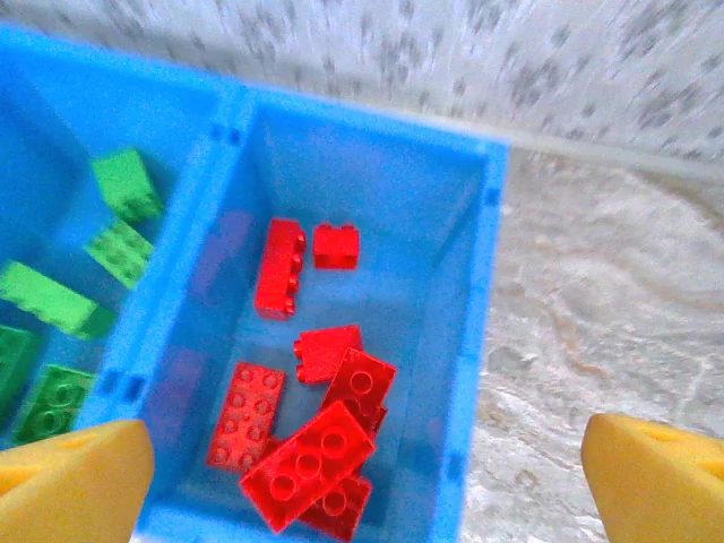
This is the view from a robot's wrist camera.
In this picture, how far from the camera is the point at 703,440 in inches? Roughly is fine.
3 in
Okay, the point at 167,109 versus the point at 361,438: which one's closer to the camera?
the point at 361,438
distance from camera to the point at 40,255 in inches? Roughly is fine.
12 in
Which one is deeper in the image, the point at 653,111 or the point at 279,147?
the point at 653,111
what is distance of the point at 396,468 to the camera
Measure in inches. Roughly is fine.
11 in
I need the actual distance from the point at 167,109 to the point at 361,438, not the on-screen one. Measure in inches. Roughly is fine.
9 in
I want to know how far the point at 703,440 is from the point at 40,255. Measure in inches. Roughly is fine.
15 in
